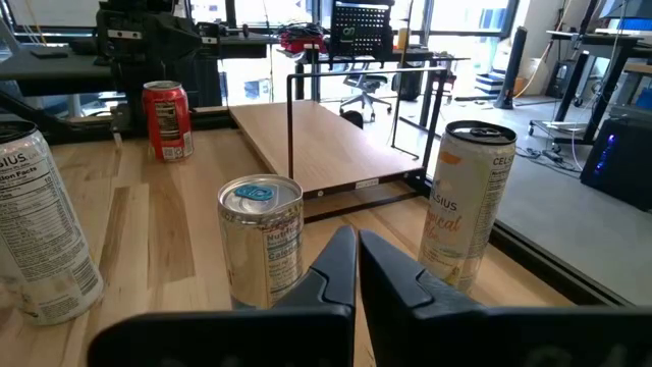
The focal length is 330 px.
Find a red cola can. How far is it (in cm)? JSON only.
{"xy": [164, 93], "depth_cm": 49.5}
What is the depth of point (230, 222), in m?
0.19
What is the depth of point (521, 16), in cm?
429.6
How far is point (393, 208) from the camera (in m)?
0.45
